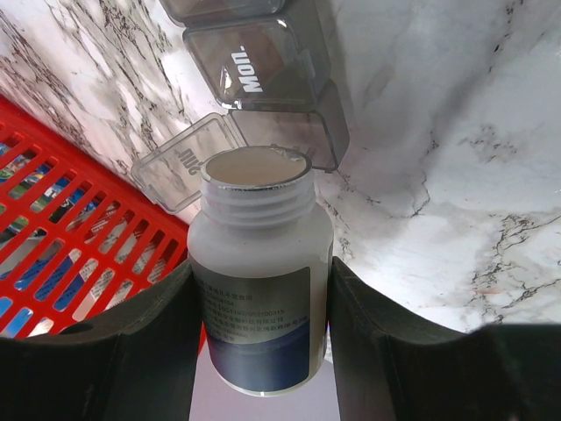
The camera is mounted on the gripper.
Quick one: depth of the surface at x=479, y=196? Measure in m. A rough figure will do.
It's roughly 0.13 m from the lens.

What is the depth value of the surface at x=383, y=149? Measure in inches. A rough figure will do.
The camera is 5 in from the surface at x=383, y=149.

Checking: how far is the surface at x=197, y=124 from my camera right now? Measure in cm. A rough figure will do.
It's about 12 cm away.

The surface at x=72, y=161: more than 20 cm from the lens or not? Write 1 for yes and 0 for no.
1

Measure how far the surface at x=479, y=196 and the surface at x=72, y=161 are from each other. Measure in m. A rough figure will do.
About 0.29 m.

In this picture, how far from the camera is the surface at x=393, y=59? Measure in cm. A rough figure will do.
The depth is 10 cm.

